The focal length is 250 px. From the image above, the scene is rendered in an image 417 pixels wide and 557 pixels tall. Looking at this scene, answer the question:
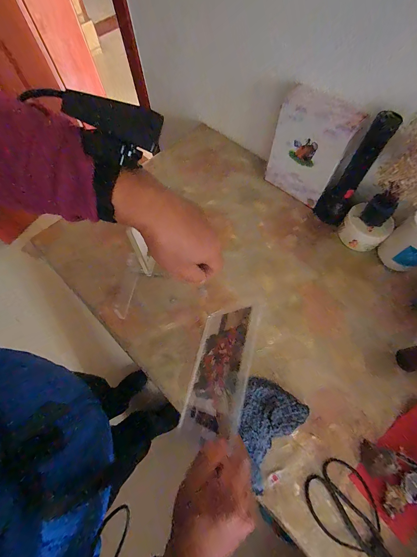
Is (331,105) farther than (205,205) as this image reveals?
No

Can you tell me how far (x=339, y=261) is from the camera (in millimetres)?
571

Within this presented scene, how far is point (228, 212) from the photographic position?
630 mm

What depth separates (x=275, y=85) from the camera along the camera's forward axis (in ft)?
2.509

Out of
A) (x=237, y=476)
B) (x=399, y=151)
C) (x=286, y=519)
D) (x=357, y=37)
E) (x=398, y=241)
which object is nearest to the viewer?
(x=237, y=476)

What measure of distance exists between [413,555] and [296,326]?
343 millimetres

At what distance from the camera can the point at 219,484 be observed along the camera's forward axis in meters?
0.246

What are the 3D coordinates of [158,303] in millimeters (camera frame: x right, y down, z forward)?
(-105, 53, 523)

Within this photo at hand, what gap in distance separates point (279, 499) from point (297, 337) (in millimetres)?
259

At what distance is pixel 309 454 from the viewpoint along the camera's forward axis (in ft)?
1.347

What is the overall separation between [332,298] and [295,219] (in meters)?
0.214

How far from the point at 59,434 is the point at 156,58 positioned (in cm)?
84.3

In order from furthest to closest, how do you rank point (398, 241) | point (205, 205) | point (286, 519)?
1. point (205, 205)
2. point (398, 241)
3. point (286, 519)

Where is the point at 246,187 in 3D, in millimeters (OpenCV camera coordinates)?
(99, -241, 662)

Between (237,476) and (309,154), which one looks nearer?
(237,476)

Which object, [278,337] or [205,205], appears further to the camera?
[205,205]

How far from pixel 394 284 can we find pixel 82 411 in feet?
2.091

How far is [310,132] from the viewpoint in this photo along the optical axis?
50.6 cm

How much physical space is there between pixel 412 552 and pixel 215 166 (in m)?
0.815

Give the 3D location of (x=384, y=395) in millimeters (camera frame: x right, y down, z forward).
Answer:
(319, 212, 455)

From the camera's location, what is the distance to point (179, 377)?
0.472 m

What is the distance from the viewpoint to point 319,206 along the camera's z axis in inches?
24.22

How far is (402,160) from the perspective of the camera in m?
0.441
